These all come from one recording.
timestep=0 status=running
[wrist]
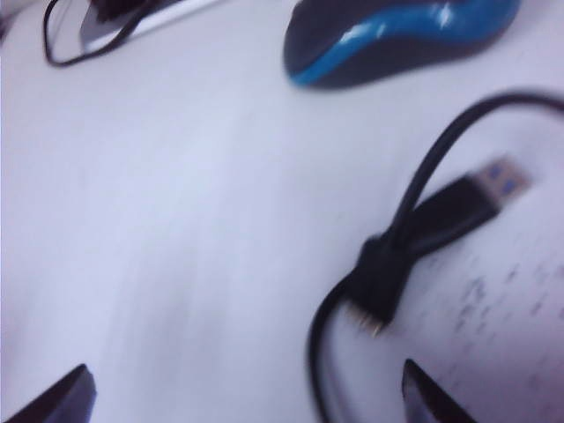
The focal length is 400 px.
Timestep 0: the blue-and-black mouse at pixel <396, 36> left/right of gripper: right
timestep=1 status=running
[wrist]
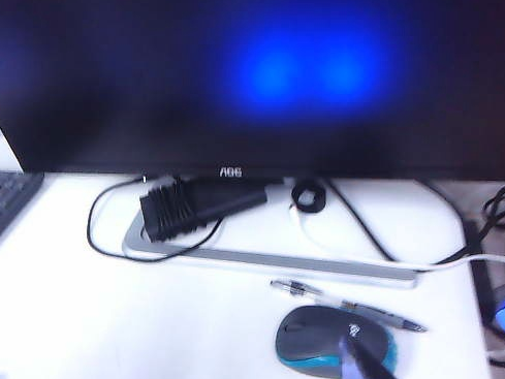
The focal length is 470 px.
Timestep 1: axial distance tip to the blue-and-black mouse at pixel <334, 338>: 7.4 inches
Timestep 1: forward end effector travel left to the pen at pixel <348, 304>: 9.3 inches
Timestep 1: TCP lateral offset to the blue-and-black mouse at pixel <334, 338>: right by 4.3 inches
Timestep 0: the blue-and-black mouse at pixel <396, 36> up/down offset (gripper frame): up by 2.3 inches
